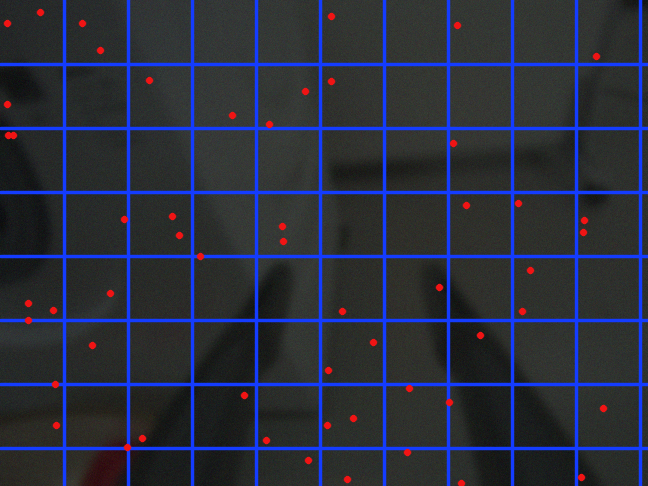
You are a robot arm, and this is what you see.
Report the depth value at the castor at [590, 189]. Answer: 73.5 cm.
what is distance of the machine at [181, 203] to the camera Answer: 23.9 cm.
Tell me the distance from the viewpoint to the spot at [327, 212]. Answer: 68.7 cm.
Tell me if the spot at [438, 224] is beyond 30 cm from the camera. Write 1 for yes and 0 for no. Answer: 1
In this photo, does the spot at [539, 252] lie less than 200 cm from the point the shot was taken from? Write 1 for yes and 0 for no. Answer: 1
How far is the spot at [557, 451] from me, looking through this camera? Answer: 5.0 cm.
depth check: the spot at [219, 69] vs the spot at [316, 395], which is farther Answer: The spot at [316, 395].
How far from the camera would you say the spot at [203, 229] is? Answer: 25.3 cm.
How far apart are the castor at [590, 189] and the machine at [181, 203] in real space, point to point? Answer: 87.6 cm.
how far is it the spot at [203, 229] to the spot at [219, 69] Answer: 12.2 cm.
